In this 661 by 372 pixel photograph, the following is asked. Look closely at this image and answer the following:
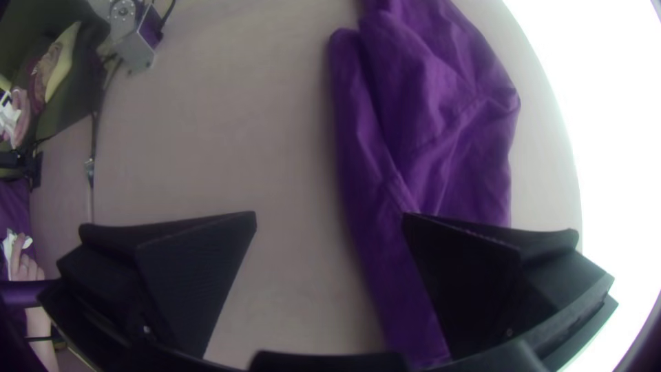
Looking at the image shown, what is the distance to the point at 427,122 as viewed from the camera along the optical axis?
0.639ft

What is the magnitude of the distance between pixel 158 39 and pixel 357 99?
310 millimetres

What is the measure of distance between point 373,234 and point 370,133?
89mm

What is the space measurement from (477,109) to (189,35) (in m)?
0.382

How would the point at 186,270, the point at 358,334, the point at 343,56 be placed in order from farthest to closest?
the point at 343,56 → the point at 358,334 → the point at 186,270

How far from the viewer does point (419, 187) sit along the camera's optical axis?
0.196m

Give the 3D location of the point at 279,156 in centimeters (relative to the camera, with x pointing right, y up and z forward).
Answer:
(-5.0, 0.2, 22.6)

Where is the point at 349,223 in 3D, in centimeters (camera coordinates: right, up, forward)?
(1.7, -6.0, 21.1)

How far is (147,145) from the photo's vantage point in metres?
0.221

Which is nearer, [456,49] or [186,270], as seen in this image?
[186,270]

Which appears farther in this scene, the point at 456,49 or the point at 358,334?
the point at 456,49

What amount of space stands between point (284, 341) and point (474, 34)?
1.412ft

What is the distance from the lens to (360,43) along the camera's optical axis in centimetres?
23.2

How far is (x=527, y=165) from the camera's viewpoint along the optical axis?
24.0 cm

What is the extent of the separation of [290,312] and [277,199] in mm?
113

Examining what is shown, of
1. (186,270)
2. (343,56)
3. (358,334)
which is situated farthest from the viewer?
(343,56)

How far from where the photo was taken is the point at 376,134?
0.688ft

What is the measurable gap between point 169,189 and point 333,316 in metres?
0.214

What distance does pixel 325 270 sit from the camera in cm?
20.2

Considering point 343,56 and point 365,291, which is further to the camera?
point 343,56

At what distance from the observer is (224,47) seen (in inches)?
10.02

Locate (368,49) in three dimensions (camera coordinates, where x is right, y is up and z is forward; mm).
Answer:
(38, 111, 222)

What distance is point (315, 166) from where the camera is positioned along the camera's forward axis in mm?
225
